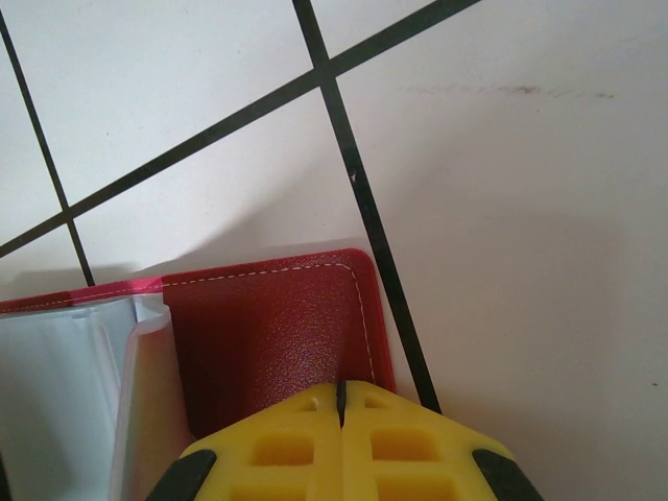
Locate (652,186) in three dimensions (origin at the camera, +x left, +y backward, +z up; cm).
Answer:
(-5.2, -6.6, 1.1)

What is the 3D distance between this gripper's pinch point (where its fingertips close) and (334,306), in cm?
2.3

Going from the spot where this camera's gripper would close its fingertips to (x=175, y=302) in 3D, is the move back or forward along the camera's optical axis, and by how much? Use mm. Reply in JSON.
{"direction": "forward", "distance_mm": 21}

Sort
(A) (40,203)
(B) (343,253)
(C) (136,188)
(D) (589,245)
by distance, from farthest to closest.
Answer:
(A) (40,203)
(C) (136,188)
(B) (343,253)
(D) (589,245)

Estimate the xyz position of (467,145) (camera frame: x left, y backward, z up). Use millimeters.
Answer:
(-25, -78, 21)

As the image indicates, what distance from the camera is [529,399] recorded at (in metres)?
0.081

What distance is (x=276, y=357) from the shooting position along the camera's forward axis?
0.335ft

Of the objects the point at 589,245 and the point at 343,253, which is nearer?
the point at 589,245

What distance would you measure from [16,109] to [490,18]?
0.147 m

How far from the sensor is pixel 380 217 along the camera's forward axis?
0.087 meters

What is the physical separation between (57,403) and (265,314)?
3.24 inches

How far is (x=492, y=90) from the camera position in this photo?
7.4cm

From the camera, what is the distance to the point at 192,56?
0.101 metres

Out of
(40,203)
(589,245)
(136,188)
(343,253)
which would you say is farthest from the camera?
(40,203)

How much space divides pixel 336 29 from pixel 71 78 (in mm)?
87

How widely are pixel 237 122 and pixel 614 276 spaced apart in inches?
3.34

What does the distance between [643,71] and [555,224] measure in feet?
0.088

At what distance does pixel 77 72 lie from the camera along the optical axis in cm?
12.0

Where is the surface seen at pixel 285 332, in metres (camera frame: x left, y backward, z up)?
(0.012, -0.100, -0.019)

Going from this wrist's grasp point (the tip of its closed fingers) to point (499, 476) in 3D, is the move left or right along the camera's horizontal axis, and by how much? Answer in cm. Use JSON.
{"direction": "right", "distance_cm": 2.1}

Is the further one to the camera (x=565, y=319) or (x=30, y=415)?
(x=30, y=415)

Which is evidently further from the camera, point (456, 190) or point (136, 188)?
point (136, 188)

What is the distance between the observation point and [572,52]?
0.223ft

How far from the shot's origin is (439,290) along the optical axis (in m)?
0.085

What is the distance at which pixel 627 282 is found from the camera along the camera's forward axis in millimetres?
70

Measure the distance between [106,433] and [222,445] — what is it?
7.9 cm

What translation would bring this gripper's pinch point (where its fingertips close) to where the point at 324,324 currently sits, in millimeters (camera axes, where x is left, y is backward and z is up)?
(4, -3, 18)
